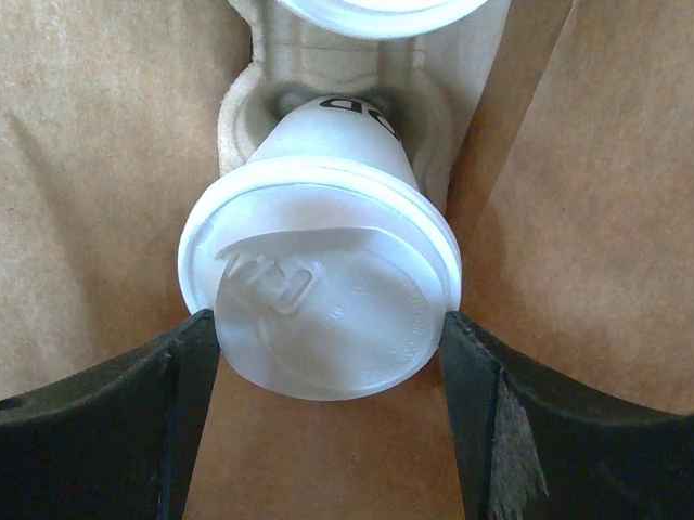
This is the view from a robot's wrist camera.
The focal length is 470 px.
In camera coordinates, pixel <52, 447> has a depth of 6.3 cm.
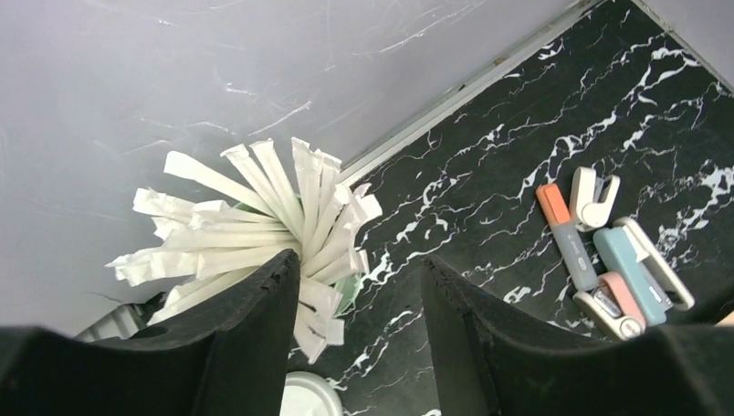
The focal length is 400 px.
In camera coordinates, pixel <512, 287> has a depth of 42.1 cm.
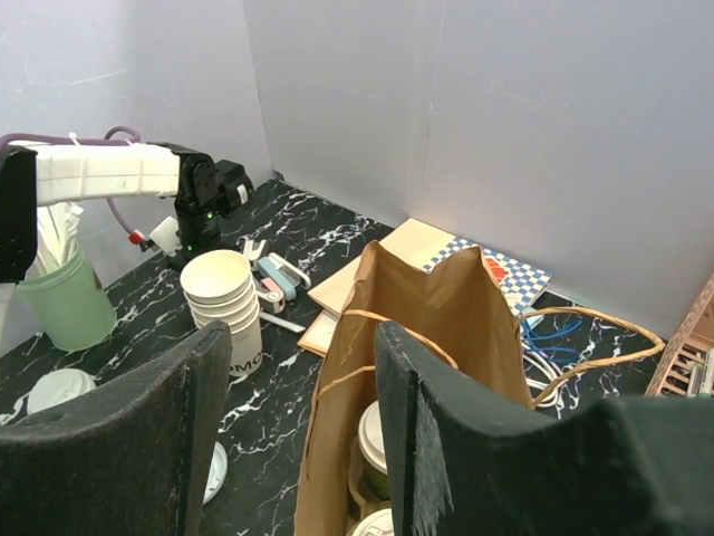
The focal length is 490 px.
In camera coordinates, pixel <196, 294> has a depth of 57.0 cm.
